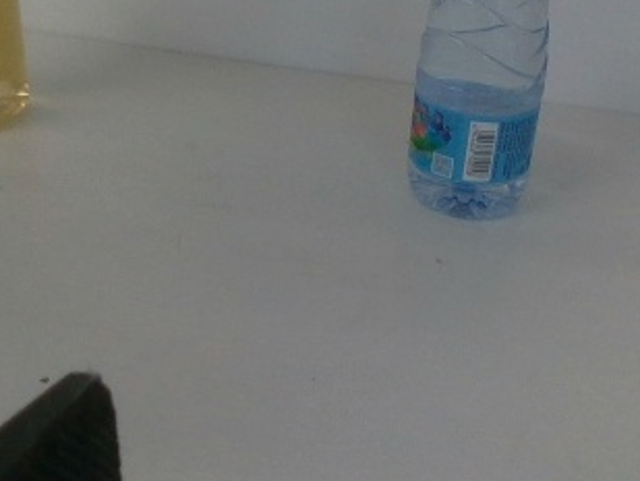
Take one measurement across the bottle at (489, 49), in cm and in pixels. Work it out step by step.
True size ≈ 6.1 cm
Opposite edges: (422, 41), (545, 56)
Size in pixels = √((545 - 422)² + (56 - 41)²) = 124 px
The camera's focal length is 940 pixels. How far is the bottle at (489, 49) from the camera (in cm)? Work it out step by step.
Distance from the camera = focal length × true size / size in pixels = 940 × 6.1 / 124 = 46.2 cm
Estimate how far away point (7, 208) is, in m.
0.472
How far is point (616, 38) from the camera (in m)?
0.617
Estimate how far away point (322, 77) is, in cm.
65.9
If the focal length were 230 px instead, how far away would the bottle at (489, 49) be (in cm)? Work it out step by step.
Distance from the camera = focal length × true size / size in pixels = 230 × 6.1 / 124 = 11.3 cm
